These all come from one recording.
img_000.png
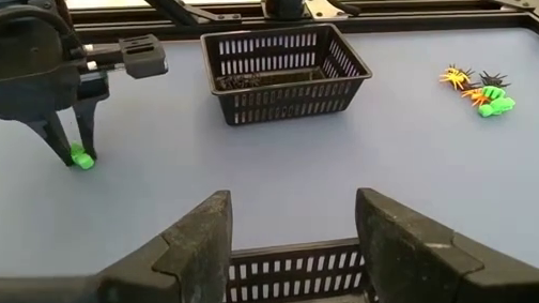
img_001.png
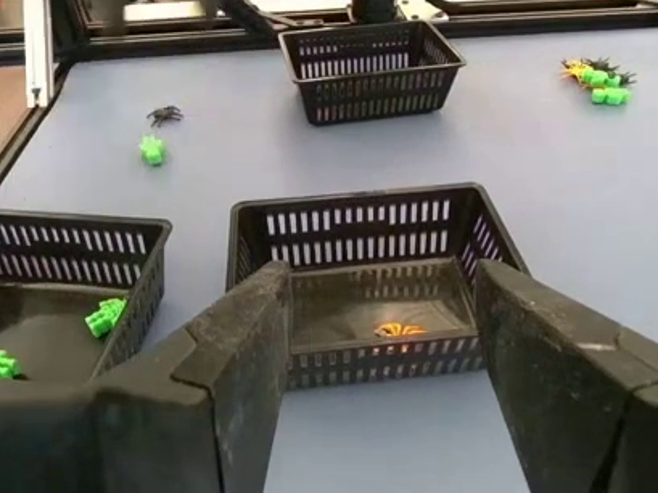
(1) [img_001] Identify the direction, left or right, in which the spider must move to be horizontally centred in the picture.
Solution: Right.
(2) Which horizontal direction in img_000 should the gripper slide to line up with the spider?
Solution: Right.
